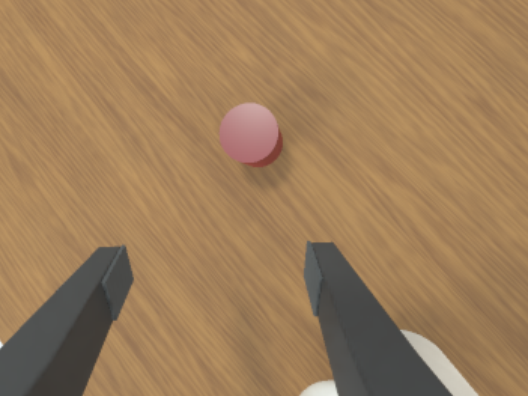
Query: Need depth of the spot at column 522, row 358 from the camera.
a) 74.5 centimeters
b) 40.2 centimeters
c) 137.8 centimeters
d) 21.7 centimeters
Result: d)
Query: How far is it from the cylinder at column 252, row 134 over to the spot at column 114, row 358?
a) 22.4 centimeters
b) 33.4 centimeters
c) 15.0 centimeters
d) 10.0 centimeters
Result: a)
Query: is the spot at column 148, row 62 behind the cylinder at column 252, row 134 depth-wise
a) Yes
b) No
Result: a)
Query: the depth at the spot at column 176, row 258?
a) 24.4 centimeters
b) 12.4 centimeters
Result: a)
Query: Is the spot at column 268, row 225 less than 50 centimeters out from the lens?
a) Yes
b) No
Result: a)
Query: Say the depth of the spot at column 492, row 7.
a) 20.9 centimeters
b) 45.3 centimeters
Result: a)
